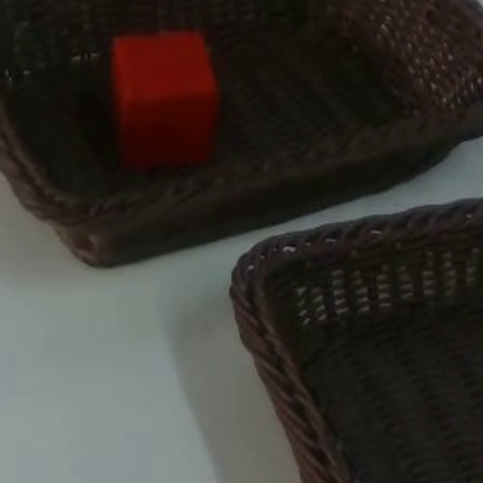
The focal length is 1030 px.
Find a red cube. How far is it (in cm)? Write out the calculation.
Pixel: (161, 72)
Edge pixels: (160, 34), (171, 164)
Apparent size = √((171 - 160)² + (164 - 34)²) = 130 px
Physical size ≈ 6.8 cm
Distance from the camera = focal length · physical size / apparent size = 1030 · 6.8 / 130 = 53.9 cm
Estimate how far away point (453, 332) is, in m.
0.521
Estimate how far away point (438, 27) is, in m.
0.590
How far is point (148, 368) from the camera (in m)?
0.520
